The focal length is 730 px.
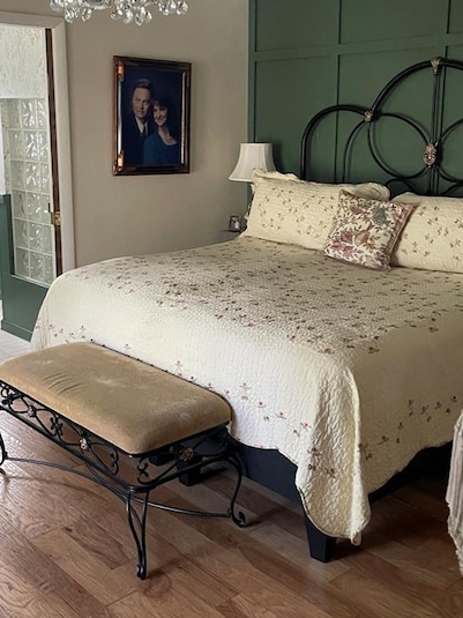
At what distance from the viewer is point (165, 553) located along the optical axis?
2.63m

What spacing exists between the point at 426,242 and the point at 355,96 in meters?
1.28

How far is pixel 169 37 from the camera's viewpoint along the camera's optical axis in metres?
4.58

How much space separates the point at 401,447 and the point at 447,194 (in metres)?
2.01

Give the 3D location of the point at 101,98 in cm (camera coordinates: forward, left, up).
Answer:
(431, 79, 128)

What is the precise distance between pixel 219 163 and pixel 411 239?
181 centimetres

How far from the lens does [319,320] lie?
9.13ft

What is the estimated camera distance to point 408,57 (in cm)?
420

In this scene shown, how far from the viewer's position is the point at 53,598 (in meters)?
2.36

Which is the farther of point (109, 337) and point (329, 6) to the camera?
point (329, 6)

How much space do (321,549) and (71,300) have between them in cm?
166

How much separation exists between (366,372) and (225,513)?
33.6 inches

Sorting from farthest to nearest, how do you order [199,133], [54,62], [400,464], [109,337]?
1. [199,133]
2. [54,62]
3. [109,337]
4. [400,464]

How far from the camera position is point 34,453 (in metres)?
3.36

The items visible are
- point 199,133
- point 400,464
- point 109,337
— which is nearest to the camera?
point 400,464

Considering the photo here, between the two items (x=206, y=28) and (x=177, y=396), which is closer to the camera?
(x=177, y=396)

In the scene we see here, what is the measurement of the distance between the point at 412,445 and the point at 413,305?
1.99ft

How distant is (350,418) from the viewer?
2453mm

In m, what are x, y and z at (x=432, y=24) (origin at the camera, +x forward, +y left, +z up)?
(4.06, -1.13, 1.60)

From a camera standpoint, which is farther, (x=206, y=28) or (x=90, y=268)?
(x=206, y=28)

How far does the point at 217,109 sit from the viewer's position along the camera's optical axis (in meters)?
4.97

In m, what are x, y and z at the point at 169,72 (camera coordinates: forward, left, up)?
(4.60, 0.40, 1.53)

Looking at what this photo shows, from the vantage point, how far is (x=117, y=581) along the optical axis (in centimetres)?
246
